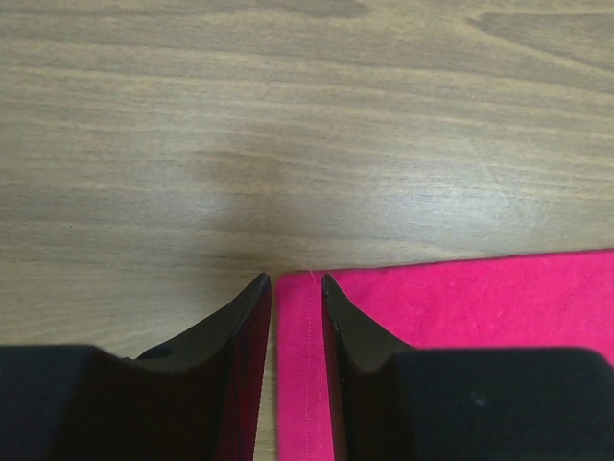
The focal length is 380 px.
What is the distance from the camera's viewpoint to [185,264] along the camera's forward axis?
169 mm

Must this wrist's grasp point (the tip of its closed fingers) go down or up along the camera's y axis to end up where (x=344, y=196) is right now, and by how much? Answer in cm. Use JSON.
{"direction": "up", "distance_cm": 3.7}

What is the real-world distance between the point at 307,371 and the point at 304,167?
9.8 centimetres

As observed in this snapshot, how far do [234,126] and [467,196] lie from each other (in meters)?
0.117

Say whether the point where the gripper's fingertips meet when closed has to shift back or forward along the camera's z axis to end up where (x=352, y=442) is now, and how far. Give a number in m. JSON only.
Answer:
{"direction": "back", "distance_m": 0.083}

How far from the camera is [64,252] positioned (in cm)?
16.0

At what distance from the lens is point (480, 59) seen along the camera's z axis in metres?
0.178

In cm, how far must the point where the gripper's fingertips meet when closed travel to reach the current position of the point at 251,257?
3.3

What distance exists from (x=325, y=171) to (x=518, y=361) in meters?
0.147

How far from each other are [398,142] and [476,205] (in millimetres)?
52

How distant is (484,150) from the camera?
0.185 metres

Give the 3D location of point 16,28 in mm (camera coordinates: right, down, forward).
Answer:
(-115, -81, 146)

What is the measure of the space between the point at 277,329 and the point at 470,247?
0.346ft

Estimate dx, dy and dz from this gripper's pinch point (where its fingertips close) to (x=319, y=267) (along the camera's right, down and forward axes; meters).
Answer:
(0.011, -0.003, 0.030)

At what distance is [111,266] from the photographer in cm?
16.4

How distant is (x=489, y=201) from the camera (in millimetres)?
189

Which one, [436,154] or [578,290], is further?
[578,290]

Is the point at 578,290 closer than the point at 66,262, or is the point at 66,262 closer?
the point at 66,262

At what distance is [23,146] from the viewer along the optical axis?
152 mm

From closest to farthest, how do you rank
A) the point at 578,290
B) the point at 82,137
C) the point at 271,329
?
the point at 82,137 < the point at 271,329 < the point at 578,290

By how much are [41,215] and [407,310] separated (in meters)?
0.171

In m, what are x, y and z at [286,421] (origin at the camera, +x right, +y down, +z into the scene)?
(-0.012, 0.093, 0.187)

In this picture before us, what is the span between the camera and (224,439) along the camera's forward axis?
0.242ft

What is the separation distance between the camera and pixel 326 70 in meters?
0.167

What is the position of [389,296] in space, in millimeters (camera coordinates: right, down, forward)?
(40, 30, 186)

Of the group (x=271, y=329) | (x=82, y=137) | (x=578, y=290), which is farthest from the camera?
(x=578, y=290)

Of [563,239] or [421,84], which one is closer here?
[421,84]
